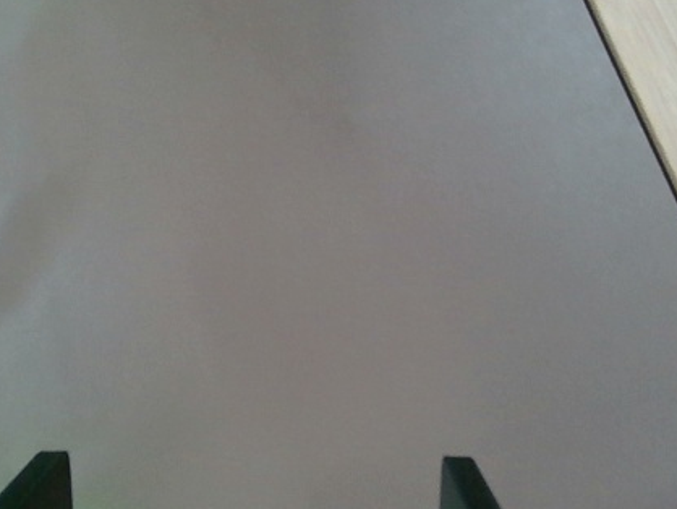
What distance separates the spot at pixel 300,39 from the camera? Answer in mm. Estimated at 564 millimeters.
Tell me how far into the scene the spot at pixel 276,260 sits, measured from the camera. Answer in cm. Its depth is about 55.4 centimeters.
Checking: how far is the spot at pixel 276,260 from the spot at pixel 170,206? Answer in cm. Somewhere around 12.5 centimeters.
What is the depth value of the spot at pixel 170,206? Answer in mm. Roughly 596 millimeters from the viewpoint.
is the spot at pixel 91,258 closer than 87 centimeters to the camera yes
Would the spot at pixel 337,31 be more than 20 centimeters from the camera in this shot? yes
